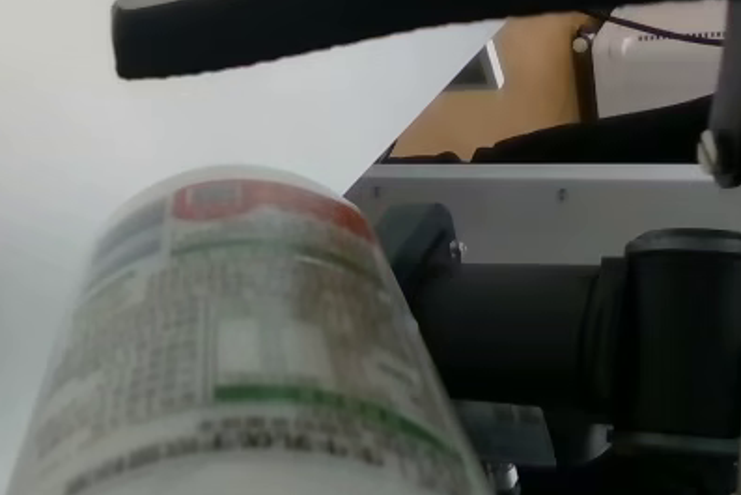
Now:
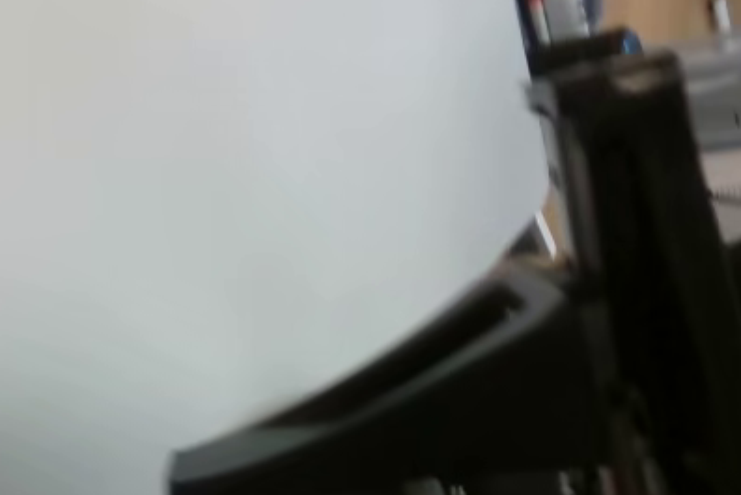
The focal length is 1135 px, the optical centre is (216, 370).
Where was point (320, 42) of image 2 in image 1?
out of view
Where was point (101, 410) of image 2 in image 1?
[2, 208]
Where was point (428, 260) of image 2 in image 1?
[384, 65]
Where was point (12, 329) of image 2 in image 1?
out of view
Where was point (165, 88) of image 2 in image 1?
out of view
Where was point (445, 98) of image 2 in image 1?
out of view
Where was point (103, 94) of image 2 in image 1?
out of view
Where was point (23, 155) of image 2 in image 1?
out of view
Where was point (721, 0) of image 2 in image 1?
out of view
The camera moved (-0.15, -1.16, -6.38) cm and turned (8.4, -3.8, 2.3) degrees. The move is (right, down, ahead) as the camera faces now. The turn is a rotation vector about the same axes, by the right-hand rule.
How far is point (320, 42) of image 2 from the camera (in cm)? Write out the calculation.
Same point in image 1: out of view, so can't triangulate
Estimated depth ≈ 59.0 cm
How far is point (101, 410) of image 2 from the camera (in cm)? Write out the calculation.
Same point in image 1: (2, 208)
Lens distortion: small
Corrected for the turn = (2, 208) rotated by (-8.4, 3.8, -2.3) degrees = (78, 383)
Disparity in y = 383 − 410 = -27 px
Pixels from centre = 383 − 370 = 13 px
Depth = (focal length × move down − pixels from centre × move ahead) / disparity = (1135 × (-1.16) − 13 × (-6.38)) / (-27) = (-1316.6 − (-82.94)) / (-27) = -1233.66 / (-27) = 45.7 cm
